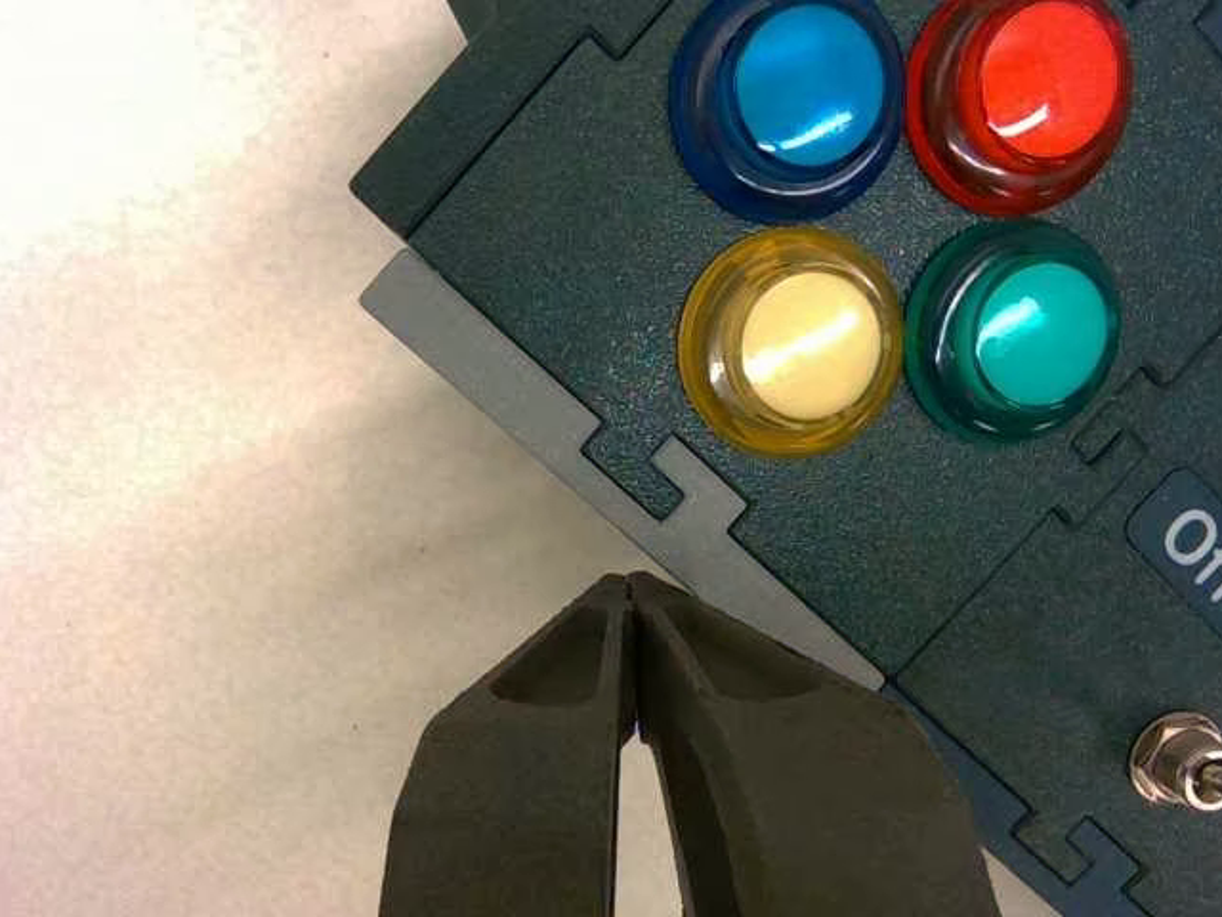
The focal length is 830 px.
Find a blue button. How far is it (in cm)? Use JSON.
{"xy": [810, 71], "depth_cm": 11.2}
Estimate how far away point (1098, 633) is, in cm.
14.0
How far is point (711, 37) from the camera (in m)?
0.113
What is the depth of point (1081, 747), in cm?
14.2
